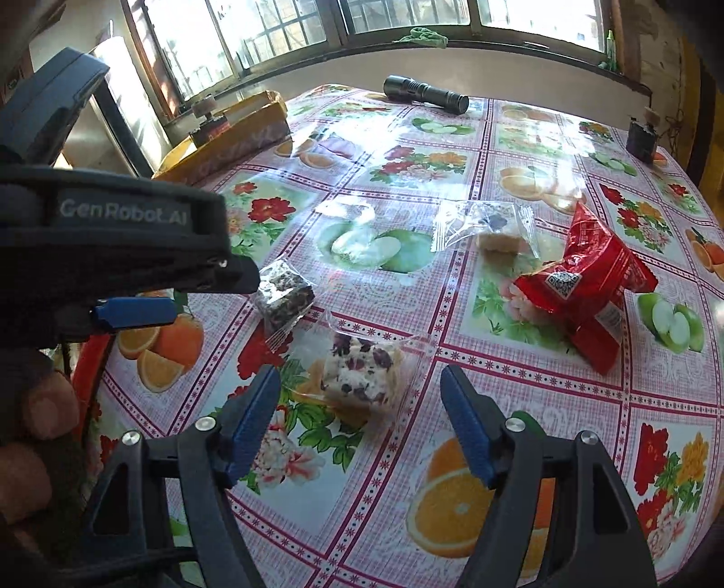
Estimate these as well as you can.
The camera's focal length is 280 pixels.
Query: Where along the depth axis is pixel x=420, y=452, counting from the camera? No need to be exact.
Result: 110 mm
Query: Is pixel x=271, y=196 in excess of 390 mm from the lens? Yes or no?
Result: No
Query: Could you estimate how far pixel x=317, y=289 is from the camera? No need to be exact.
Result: 176 mm
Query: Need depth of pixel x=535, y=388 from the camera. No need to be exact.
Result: 112 mm
